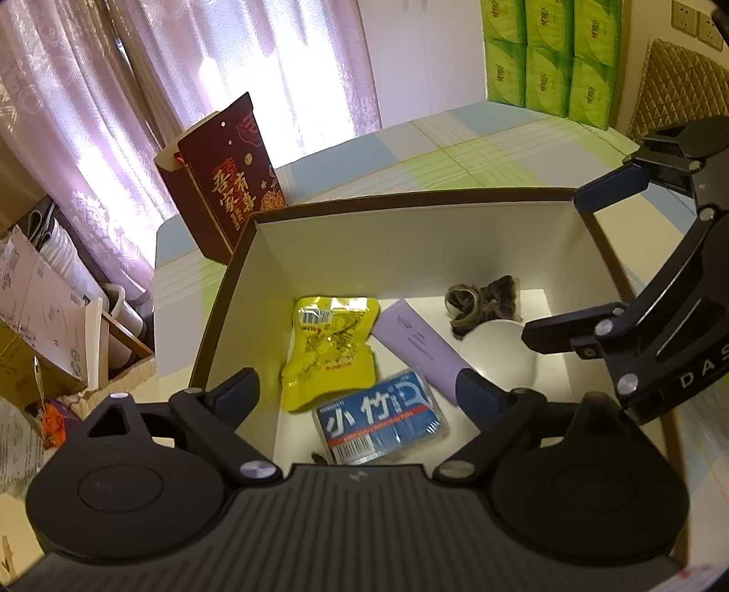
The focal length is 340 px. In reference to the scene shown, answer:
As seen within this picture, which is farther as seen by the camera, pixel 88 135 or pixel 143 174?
pixel 143 174

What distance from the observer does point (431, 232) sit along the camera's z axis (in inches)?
9.67

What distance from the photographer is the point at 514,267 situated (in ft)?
0.878

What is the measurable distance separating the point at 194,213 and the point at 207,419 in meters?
0.296

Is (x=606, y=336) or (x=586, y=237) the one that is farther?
(x=586, y=237)

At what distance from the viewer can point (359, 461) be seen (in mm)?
204

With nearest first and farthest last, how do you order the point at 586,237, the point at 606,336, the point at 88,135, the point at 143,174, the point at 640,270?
the point at 606,336, the point at 586,237, the point at 640,270, the point at 88,135, the point at 143,174

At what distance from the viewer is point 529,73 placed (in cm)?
45.7

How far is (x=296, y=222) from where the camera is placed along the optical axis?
244 millimetres

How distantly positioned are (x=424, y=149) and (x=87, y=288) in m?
1.294

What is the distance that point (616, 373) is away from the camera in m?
0.083

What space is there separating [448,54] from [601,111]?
48.5 centimetres

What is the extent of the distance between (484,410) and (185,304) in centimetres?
34.6

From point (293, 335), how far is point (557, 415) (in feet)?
0.833

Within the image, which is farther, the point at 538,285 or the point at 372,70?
the point at 372,70

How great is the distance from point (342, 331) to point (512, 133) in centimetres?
43.1

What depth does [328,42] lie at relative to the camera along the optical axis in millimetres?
1040

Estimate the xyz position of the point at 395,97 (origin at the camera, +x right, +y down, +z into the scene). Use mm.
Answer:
(143, -739, 1149)

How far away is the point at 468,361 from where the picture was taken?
25.3 cm

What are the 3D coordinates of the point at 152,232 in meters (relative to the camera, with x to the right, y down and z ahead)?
(-0.879, -0.248, 1.253)

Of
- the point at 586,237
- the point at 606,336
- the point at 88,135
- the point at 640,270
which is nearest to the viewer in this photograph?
the point at 606,336

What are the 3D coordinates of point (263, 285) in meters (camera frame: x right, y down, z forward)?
(-0.072, -0.003, 0.252)

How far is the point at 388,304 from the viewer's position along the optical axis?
0.309 meters
